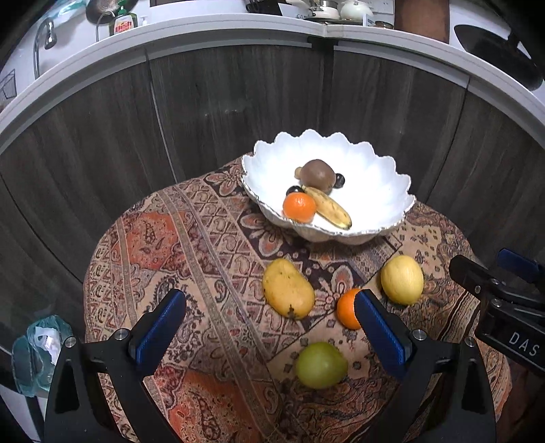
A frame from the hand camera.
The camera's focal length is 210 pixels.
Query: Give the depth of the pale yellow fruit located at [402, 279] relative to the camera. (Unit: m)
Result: 0.20 metres.
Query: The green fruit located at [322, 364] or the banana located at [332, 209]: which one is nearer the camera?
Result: The green fruit.
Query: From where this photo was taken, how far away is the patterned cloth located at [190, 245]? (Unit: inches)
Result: 11 inches.
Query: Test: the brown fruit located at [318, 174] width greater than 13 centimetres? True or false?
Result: False.
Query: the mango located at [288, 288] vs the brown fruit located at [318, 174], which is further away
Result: The brown fruit.
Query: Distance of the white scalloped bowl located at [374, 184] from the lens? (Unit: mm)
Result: 355 millimetres.
